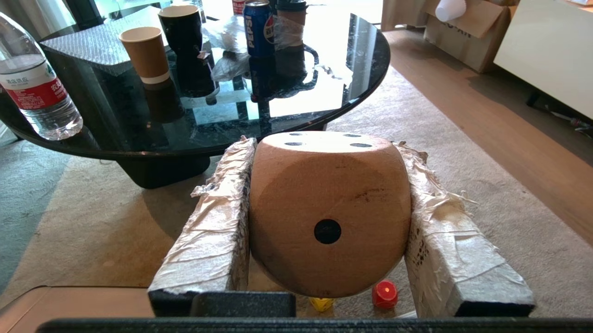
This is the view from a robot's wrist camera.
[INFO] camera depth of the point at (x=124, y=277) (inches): 31.2
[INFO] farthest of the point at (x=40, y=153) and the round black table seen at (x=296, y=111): point at (x=40, y=153)
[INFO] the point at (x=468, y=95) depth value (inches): 57.5
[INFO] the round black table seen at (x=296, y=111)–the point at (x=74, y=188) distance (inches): 36.7
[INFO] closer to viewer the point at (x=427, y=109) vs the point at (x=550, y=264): point at (x=550, y=264)
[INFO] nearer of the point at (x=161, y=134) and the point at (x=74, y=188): point at (x=161, y=134)
